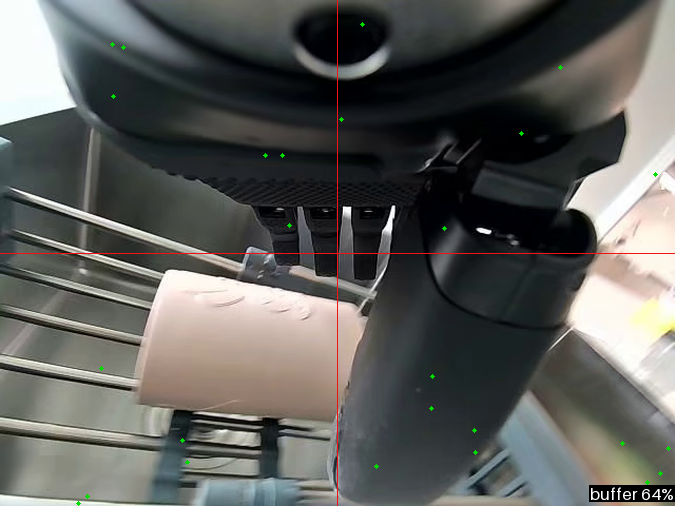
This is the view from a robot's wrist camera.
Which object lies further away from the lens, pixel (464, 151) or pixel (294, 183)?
Pixel (294, 183) is the farther one.
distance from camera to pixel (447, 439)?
The camera is 85mm from pixel (447, 439).
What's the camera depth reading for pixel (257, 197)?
It's about 91mm away.
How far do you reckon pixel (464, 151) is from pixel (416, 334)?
It comes to 40mm.
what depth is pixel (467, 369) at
It's 72mm away.
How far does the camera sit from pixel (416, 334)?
Around 74mm.
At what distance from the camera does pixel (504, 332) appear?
Somewhere near 66mm.
